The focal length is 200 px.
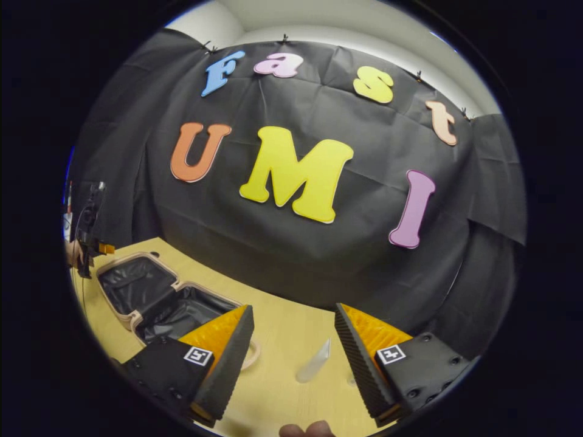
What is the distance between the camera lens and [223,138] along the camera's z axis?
2.385 feet

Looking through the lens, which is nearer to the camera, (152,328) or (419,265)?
(152,328)

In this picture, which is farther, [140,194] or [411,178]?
[140,194]

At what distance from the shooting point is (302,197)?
0.66m

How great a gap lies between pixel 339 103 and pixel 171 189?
84.9cm

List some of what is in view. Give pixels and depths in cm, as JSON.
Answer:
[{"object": "table", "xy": [281, 340], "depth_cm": 45.3}, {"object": "suitcase", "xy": [148, 292], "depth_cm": 40.7}, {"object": "small tube", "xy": [312, 363], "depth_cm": 27.2}]

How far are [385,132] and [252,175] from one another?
560 mm

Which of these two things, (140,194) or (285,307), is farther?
(140,194)

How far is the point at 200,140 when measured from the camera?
2.423 feet

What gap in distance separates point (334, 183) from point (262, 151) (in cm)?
29.9

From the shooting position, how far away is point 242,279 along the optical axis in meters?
0.72

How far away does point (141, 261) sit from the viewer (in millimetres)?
545

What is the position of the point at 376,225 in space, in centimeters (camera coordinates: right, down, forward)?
(28.6, 2.5, 60.7)

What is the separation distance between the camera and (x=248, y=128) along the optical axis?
2.319 ft

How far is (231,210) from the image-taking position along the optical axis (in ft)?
2.30

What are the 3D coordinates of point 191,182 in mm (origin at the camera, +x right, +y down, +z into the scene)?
(-430, -179, 739)

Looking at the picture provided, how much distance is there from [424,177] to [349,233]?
1.257 feet

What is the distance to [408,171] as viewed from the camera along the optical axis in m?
0.61
